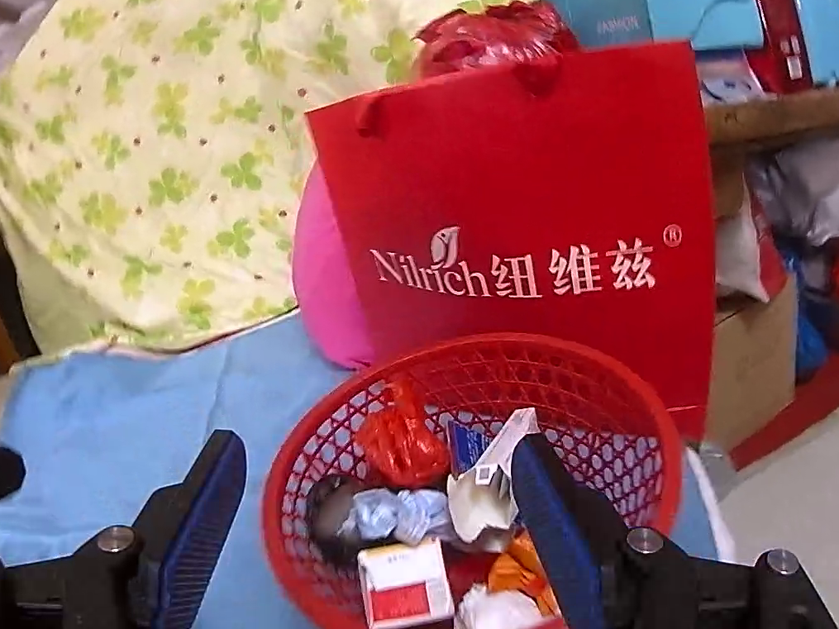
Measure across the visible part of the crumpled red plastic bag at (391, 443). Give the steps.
Real size ≈ 4.5 cm
Edge pixels: (365, 457), (427, 425)
Size in pixels = √((427 − 365)² + (457 − 425)²) = 70 px
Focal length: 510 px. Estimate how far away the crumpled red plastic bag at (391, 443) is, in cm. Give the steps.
Depth = focal length × real size ÷ size in pixels = 510 × 4.5 ÷ 70 = 32.8 cm
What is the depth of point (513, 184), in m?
0.338
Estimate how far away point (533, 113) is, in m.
0.307
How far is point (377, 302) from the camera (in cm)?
51.0
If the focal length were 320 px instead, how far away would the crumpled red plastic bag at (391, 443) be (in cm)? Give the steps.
Depth = focal length × real size ÷ size in pixels = 320 × 4.5 ÷ 70 = 20.6 cm
